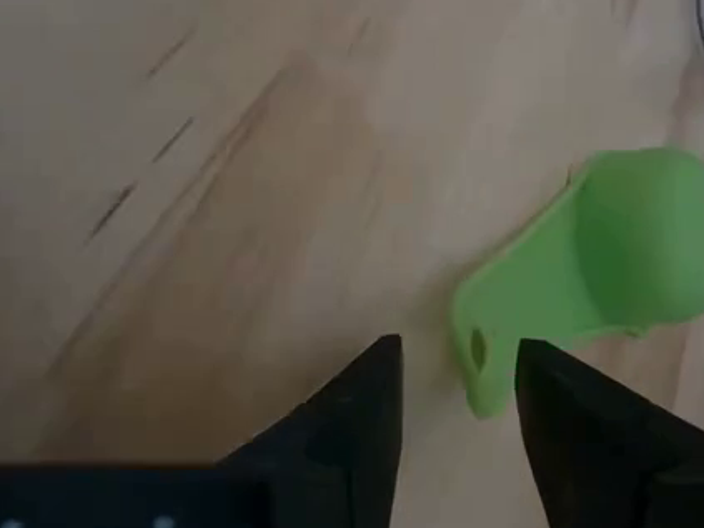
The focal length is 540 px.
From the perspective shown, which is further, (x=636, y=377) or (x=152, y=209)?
(x=636, y=377)

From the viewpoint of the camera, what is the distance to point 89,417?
3.37 inches

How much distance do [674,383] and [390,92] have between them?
16.4cm

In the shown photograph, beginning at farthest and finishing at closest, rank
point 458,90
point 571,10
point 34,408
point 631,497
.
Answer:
point 571,10, point 458,90, point 34,408, point 631,497

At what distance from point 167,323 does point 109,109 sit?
0.035 metres

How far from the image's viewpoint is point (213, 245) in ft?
0.321

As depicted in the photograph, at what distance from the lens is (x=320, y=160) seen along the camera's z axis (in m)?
0.111

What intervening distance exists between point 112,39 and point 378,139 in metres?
0.053

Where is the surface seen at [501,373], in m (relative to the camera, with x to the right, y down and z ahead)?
(0.039, 0.029, 0.136)

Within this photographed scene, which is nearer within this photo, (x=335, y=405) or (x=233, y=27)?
(x=335, y=405)

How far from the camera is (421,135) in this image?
0.416ft

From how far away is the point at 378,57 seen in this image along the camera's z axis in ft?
0.396

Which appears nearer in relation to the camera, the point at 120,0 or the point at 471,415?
the point at 120,0

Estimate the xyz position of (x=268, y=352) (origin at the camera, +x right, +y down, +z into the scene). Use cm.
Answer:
(-1.5, 1.6, 10.2)

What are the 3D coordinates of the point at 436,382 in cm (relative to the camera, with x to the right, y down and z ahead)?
(2.0, 2.8, 12.6)

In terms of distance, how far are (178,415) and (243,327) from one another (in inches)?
0.71

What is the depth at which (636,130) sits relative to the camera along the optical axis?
18.8 cm

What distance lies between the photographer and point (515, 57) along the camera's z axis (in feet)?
0.488

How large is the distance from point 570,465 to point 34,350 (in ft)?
0.257

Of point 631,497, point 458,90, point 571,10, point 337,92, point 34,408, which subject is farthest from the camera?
point 571,10

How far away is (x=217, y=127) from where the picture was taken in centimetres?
9.9

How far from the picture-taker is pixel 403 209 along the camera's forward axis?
0.402 feet
